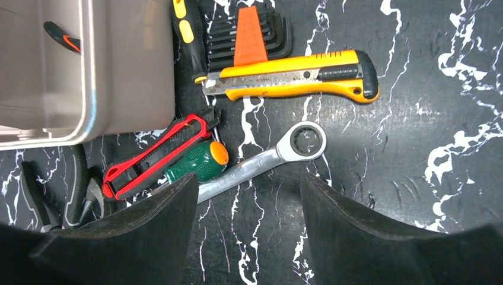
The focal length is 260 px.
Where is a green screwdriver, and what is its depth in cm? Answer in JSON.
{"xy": [204, 160], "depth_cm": 21.3}
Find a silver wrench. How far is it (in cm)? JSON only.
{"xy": [285, 152], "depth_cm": 21.3}
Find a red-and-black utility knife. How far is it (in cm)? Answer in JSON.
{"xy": [131, 175], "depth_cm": 25.6}
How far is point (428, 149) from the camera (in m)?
0.189
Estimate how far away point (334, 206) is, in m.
0.091
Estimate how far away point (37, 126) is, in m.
0.299
